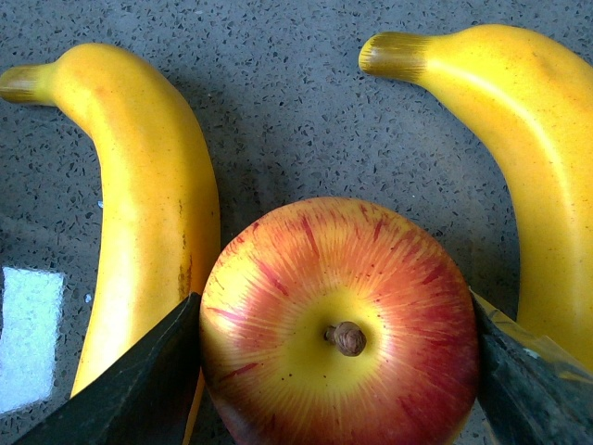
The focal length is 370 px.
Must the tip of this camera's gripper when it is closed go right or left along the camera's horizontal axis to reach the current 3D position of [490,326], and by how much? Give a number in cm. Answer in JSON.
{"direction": "right", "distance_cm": 3.3}

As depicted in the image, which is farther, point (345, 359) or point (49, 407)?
point (49, 407)

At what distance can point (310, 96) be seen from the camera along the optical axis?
0.543 ft

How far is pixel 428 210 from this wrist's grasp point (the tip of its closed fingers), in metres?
0.074

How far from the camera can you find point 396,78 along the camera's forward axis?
0.156 metres

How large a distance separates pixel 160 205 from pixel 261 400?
0.067 m

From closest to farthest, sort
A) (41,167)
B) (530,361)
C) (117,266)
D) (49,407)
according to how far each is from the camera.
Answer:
1. (530,361)
2. (117,266)
3. (49,407)
4. (41,167)

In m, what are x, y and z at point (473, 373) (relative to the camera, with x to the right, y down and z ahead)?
(0.038, 0.031, 0.078)

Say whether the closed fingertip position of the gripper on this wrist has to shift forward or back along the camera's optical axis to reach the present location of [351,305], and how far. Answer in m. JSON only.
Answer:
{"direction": "back", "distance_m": 0.023}

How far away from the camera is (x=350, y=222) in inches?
3.25

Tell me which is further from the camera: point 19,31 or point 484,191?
point 19,31

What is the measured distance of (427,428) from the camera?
0.073 meters

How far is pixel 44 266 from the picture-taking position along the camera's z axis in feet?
0.491

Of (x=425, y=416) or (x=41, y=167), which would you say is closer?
(x=425, y=416)

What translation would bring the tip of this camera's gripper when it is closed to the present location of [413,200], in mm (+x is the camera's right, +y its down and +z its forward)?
(40, -32, 52)

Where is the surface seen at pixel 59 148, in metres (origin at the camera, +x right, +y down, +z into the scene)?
(-0.104, -0.035, 0.162)

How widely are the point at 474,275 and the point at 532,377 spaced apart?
0.085 meters

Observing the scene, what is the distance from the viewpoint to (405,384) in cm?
7.3

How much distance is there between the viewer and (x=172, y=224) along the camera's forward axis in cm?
11.3

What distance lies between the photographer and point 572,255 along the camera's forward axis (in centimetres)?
11.6

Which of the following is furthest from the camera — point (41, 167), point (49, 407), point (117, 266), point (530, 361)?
point (41, 167)

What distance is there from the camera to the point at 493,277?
145 millimetres

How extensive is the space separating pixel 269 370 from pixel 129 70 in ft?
0.376

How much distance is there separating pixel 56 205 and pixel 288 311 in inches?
5.11

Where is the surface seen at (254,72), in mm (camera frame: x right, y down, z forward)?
(-19, -71, 169)

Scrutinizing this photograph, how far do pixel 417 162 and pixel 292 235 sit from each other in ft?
0.316

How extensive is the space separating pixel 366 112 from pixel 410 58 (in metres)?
0.027
